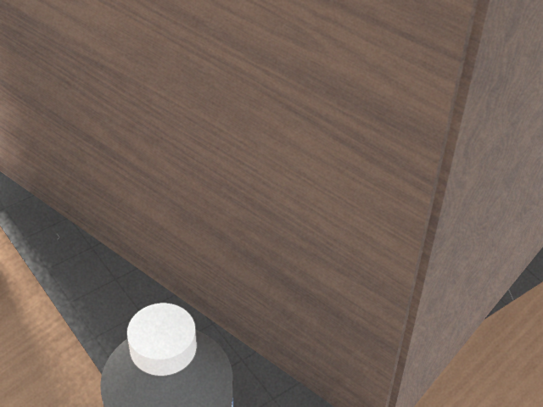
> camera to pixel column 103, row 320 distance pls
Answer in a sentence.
Seen from the camera, pixel column 103, row 320 lies at a depth of 57.8 centimetres.
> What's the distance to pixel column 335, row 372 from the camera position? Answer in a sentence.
In camera coordinates, pixel column 335, row 372 has a depth of 51.6 centimetres.
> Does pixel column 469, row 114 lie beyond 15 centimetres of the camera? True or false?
True.
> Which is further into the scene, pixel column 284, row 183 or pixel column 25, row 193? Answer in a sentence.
Of the two, pixel column 284, row 183 and pixel column 25, row 193, the farther is pixel column 25, row 193.
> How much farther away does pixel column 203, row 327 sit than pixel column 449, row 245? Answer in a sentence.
Compared with pixel column 449, row 245, pixel column 203, row 327 is farther from the lens by 15.0 centimetres.
